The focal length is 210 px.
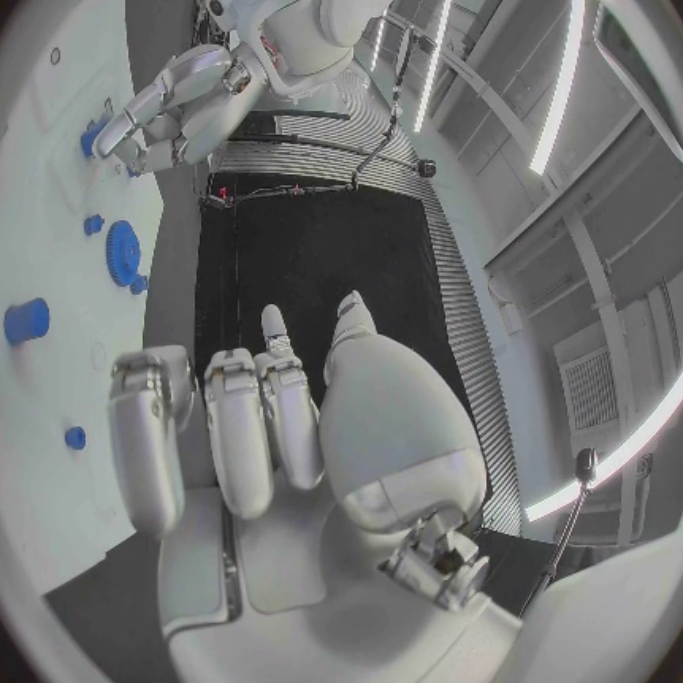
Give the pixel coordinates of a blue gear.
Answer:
(121,249)

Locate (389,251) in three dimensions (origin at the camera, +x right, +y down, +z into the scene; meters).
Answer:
(0.274, -0.414, 1.161)

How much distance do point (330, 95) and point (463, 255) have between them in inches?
61.01

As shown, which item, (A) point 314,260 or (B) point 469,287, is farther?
(B) point 469,287

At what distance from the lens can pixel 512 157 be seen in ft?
5.527

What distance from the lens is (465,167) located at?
2.255 metres

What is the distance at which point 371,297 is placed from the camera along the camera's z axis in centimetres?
105.0

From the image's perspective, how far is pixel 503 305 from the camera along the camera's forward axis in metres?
1.675

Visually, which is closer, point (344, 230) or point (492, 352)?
point (344, 230)

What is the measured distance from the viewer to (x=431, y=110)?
2395 mm

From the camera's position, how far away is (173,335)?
33.6 centimetres

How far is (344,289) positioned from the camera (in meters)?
0.981

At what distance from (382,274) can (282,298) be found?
21.53 inches

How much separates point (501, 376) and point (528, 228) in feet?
3.448

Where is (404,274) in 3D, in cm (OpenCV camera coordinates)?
(37.0, -30.9, 118.6)

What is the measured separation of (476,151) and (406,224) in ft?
7.149

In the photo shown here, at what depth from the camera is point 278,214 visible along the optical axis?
2.990ft

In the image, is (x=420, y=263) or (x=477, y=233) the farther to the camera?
(x=477, y=233)
